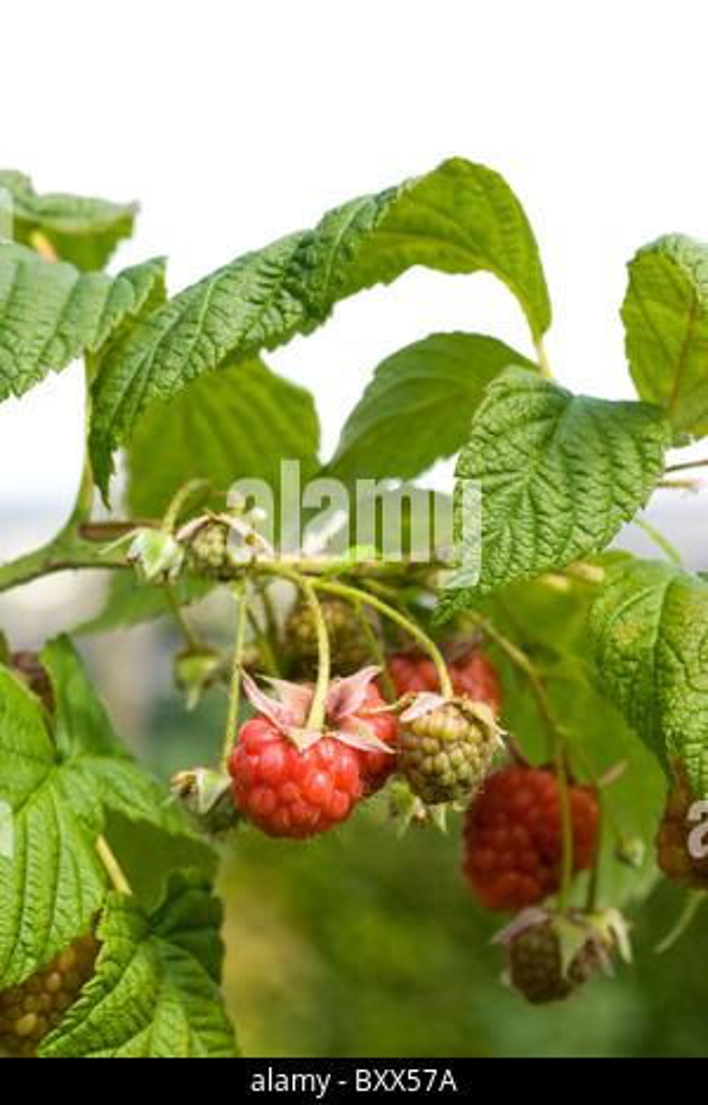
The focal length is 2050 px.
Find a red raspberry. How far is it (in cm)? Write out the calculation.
Location: (525, 839)
Edges: (482, 903), (558, 782)
Apparent span = √((558 - 482)² + (903 - 782)²) = 143 px
Physical span ≈ 2.3 cm
Distance = focal length · physical span / apparent span = 2050 · 2.3 / 143 = 33.0 cm
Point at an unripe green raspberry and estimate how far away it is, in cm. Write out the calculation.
Location: (449, 752)
Edges: (414, 792), (487, 707)
Apparent span = √((487 - 414)² + (792 - 707)²) = 112 px
Physical span ≈ 1.4 cm
Distance = focal length · physical span / apparent span = 2050 · 1.4 / 112 = 25.6 cm
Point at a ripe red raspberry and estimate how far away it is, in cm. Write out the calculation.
Location: (310, 759)
Edges: (241, 811), (381, 700)
Apparent span = √((381 - 241)² + (811 - 700)²) = 179 px
Physical span ≈ 2.2 cm
Distance = focal length · physical span / apparent span = 2050 · 2.2 / 179 = 25.2 cm
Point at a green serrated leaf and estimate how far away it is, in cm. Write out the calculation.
Location: (312, 289)
Edges: (95, 388), (515, 199)
Apparent span = √((515 - 95)² + (388 - 199)²) = 461 px
Physical span ≈ 6.2 cm
Distance = focal length · physical span / apparent span = 2050 · 6.2 / 461 = 27.6 cm
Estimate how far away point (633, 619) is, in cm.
26.4
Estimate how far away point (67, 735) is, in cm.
29.7
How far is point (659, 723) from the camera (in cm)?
25.9
